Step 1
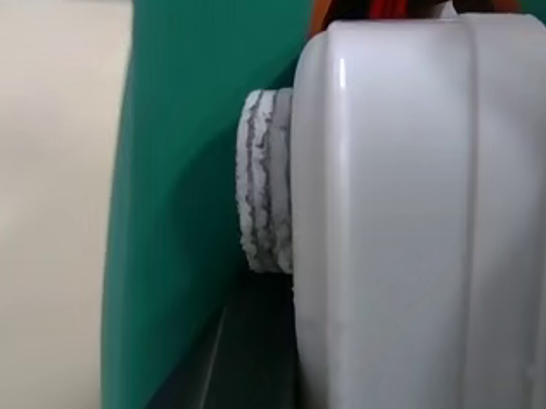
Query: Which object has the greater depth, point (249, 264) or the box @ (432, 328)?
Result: point (249, 264)
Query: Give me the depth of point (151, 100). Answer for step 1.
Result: 87 mm
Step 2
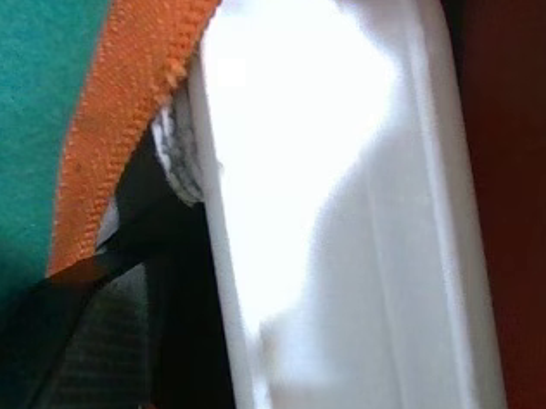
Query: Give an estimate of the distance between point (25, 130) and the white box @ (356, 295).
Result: 40 mm
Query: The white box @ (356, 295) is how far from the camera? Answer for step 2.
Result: 69 mm
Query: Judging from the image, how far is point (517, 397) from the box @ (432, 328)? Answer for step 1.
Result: 11 mm
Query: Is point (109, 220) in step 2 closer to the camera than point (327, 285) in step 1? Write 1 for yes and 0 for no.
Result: 0
